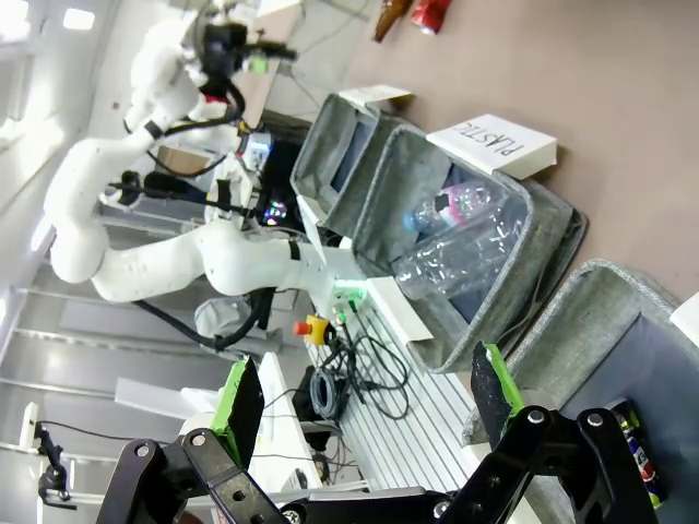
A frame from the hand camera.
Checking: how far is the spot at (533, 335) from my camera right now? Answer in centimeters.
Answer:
It's 30.9 centimeters away.
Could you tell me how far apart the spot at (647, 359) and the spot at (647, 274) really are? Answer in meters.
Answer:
That's roughly 0.080 meters.
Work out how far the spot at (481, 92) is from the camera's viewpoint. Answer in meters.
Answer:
I'd estimate 0.529 meters.
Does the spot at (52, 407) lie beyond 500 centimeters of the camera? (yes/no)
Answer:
No
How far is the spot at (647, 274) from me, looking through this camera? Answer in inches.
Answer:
12.0 inches, roughly.
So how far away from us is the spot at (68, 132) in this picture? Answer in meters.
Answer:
About 3.410 meters.
